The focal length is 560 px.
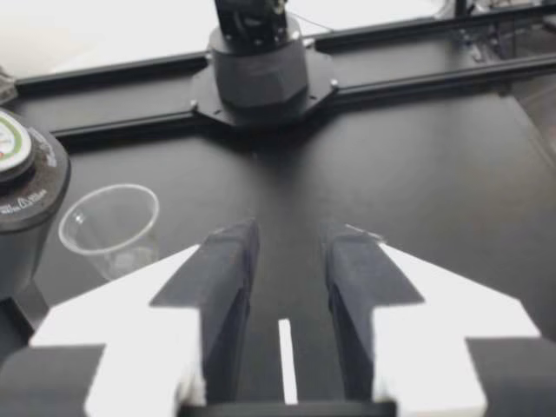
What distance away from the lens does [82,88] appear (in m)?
0.849

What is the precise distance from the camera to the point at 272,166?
0.661 m

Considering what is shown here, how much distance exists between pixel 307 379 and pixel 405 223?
197 mm

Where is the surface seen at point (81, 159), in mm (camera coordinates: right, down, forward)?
(-276, -60, 714)

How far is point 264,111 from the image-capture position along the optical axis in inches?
27.93

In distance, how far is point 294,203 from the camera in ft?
1.997

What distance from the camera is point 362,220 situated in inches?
22.83

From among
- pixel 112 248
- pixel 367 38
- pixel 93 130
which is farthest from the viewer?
pixel 367 38

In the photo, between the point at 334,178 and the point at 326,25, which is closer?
the point at 334,178

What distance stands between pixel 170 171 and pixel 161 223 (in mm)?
90

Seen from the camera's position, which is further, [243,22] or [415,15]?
[415,15]

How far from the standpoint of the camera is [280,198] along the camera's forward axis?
2.025 ft

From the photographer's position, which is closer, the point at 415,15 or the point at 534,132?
the point at 534,132

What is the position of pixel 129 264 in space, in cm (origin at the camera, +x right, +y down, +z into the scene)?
(-15.9, 5.7, 53.1)

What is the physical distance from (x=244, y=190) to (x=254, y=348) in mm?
210

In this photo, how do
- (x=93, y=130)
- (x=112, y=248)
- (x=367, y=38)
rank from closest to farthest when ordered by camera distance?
(x=112, y=248) < (x=93, y=130) < (x=367, y=38)

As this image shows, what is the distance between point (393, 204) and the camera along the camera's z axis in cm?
59.1

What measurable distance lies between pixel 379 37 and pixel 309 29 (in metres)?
0.112

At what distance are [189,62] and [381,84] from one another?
306 mm

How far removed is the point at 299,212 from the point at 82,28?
22.42 inches

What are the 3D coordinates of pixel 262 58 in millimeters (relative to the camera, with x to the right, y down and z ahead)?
(-40, -180, 676)

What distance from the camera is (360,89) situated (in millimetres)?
744

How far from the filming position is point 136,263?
0.538 meters
